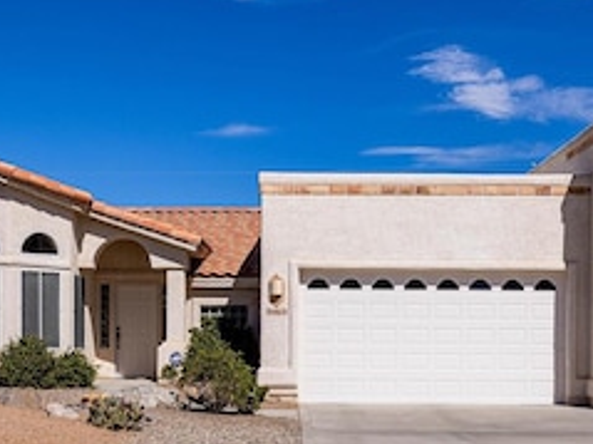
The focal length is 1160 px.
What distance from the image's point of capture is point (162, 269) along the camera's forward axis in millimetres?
22467

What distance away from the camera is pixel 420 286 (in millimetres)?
19289

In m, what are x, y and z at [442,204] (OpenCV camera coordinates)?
(2.42, -0.27, 19.25)

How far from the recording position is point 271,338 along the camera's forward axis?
18876 mm

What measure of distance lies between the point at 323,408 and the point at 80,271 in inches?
255

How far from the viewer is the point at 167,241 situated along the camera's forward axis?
22007mm

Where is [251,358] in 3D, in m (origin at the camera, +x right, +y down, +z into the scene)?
(-0.83, 2.52, 21.14)

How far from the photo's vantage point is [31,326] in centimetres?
2072

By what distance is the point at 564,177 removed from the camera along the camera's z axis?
19411 millimetres

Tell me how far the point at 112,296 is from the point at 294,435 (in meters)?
11.0

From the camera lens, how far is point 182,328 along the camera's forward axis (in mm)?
22328

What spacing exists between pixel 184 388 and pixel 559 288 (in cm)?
668

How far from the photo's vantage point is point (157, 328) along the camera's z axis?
24666mm

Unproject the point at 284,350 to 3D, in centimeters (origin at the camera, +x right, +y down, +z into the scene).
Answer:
(-21, 213, 1886)

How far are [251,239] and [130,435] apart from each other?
13.9 metres

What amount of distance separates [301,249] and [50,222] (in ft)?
16.8

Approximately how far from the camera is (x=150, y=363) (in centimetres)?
2467
